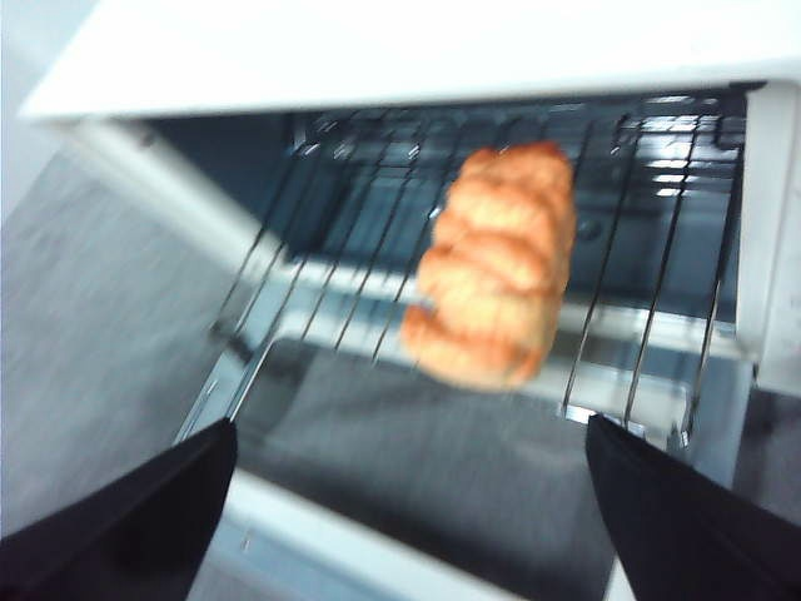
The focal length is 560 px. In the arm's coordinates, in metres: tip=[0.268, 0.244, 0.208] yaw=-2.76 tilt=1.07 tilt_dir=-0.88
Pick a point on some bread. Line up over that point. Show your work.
Bread: pixel (494, 271)
Where the gripper would land: (605, 574)
Offset right in the picture ~ 0.005 m (as if seen from straight overhead; perspective puts the point's pixel left of the landing spot)
Offset up in the picture ~ 0.082 m
Picture right, in the arm's axes = (cos(yaw), sin(yaw)) = (cos(-2.76), sin(-2.76)) = (-0.928, -0.372)
Picture up, in the arm's axes = (-sin(yaw), cos(yaw)) = (0.372, -0.928)
Move = offset right * picture right + offset up * picture up = 0.005 * (-0.928, -0.372) + 0.082 * (0.372, -0.928) = (0.026, -0.078) m
New position = tip + move = (0.268, 0.244) + (0.026, -0.078) = (0.294, 0.166) m
Length of the move = sqrt(0.026**2 + (-0.078)**2) = 0.082 m
Lined up to begin with (within 0.02 m)? 0.082 >= 0.02, so no
